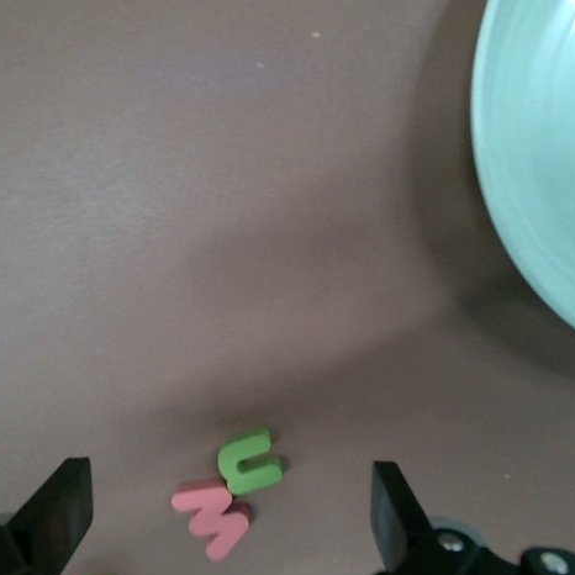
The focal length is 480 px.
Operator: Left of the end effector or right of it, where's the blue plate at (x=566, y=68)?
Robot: right
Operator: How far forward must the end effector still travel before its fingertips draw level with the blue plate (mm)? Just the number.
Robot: 26
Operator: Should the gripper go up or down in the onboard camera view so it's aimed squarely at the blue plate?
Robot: up
